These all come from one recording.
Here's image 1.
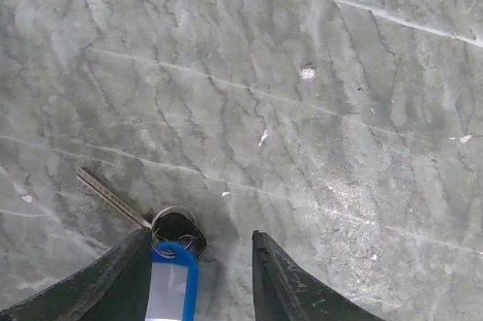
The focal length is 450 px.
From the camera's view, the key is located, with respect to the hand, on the left.
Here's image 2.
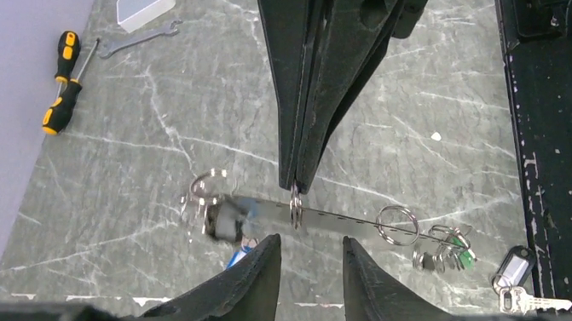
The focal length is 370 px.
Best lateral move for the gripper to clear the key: left.
